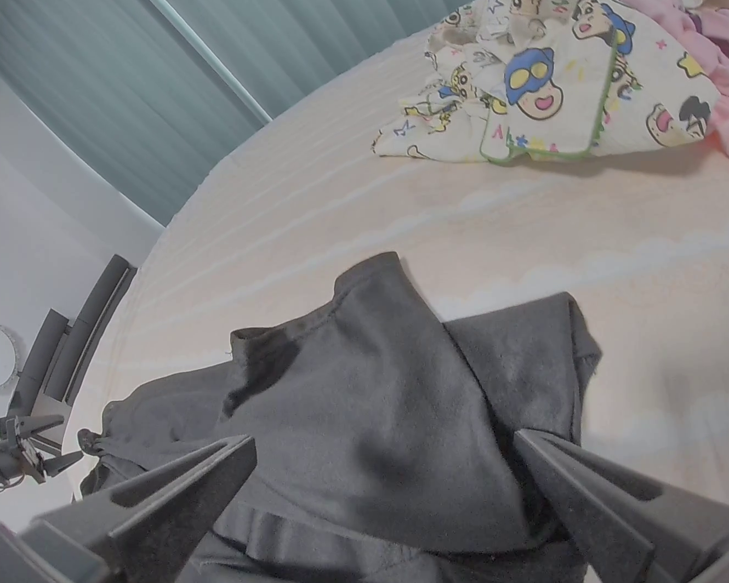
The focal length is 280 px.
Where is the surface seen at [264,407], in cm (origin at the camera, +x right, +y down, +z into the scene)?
(-5.8, 6.7, 15.2)

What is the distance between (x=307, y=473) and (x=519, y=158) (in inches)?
9.38

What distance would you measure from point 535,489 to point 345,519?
7.5cm

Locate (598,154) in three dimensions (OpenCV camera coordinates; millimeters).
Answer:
(137, -82, 126)

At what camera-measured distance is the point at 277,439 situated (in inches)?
5.34

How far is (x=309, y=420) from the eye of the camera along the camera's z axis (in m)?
0.133

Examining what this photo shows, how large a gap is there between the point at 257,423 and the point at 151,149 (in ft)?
7.368

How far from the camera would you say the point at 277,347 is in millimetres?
190

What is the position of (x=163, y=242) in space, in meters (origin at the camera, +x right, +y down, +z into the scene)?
(-0.749, -0.184, 0.927)

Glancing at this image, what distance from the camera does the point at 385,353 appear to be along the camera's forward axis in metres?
0.137

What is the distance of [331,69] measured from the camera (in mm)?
1171

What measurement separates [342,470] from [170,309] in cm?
45.3

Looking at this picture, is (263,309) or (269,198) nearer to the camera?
(263,309)

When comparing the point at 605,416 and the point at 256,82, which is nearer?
the point at 605,416

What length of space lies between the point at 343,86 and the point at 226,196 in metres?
0.454

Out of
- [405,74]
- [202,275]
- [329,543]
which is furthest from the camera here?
[405,74]

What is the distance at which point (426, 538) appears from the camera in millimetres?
79

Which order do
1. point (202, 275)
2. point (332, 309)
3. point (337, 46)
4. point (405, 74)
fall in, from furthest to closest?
1. point (337, 46)
2. point (405, 74)
3. point (202, 275)
4. point (332, 309)

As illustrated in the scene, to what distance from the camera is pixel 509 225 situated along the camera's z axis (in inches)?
6.07

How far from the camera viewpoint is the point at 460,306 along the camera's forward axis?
0.473 ft

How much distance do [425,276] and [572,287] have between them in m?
0.082

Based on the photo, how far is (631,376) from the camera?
0.082 meters
